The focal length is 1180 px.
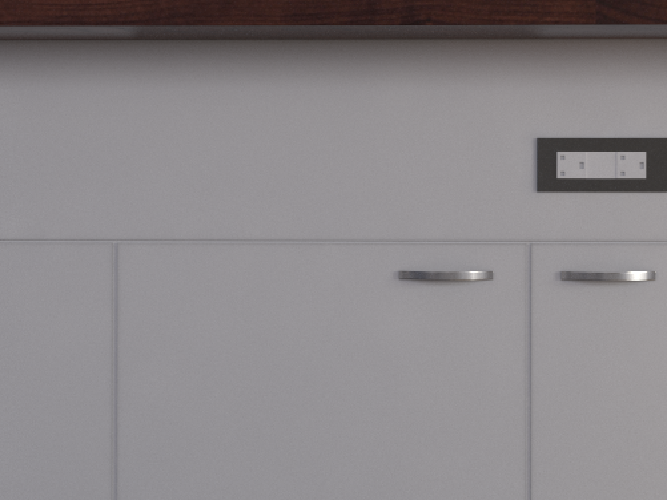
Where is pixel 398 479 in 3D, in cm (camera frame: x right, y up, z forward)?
(8, -29, 149)

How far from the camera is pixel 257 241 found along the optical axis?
1.48 metres

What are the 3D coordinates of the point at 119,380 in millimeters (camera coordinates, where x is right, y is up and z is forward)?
(-269, -165, 1478)

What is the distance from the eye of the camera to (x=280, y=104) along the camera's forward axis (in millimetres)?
1467

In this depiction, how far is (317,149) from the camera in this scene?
147cm

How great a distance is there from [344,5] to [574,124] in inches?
13.4

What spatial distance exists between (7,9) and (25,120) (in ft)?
0.55

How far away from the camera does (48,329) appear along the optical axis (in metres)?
1.47

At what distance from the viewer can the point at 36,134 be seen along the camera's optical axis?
146 centimetres

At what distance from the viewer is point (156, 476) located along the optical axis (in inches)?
58.4

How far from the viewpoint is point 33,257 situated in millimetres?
1468

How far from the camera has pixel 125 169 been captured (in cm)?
147

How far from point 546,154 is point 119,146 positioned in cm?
53

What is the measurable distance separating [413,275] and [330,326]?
4.7 inches

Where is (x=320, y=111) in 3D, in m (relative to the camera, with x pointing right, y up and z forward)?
(-0.02, 0.17, 1.47)

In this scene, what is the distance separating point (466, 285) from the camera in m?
1.48

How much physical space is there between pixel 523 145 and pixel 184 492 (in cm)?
61

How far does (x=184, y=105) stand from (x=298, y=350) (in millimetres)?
339
